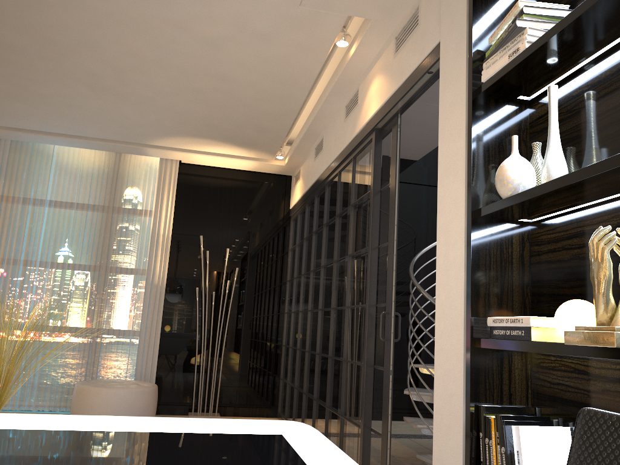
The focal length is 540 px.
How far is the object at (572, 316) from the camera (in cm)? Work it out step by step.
Edge pixels: (555, 323), (595, 308)
Real size ~ 12.1 cm
Size in the image = sqrt((595 - 555)**2 + (323 - 308)**2) = 43 px
Distance from the camera = focal length * real size / size in the image = 540 * 12.1 / 43 = 152.0 cm
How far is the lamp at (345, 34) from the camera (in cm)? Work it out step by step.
Edge pixels: (345, 28), (337, 46)
Real size ~ 12.4 cm
Size in the image = sqrt((345 - 337)**2 + (46 - 28)**2) = 20 px
Distance from the camera = focal length * real size / size in the image = 540 * 12.4 / 20 = 334.8 cm
